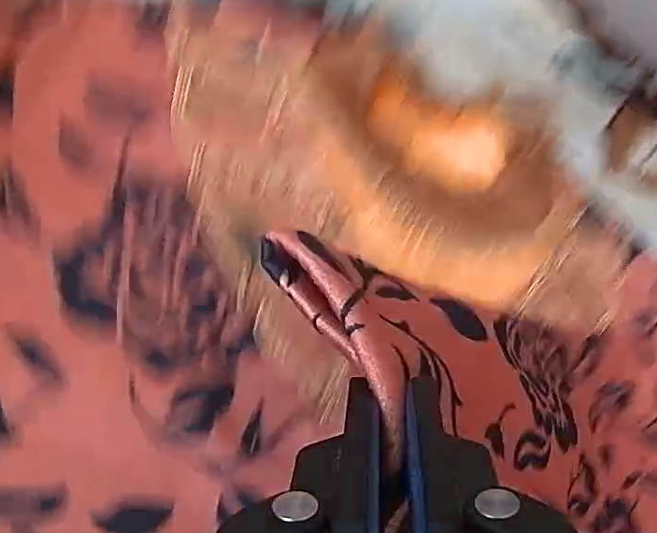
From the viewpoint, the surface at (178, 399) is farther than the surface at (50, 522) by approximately 1.5 inches.
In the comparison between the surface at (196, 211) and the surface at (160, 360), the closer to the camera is the surface at (160, 360).
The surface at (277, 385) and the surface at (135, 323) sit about 1.9 inches from each other.
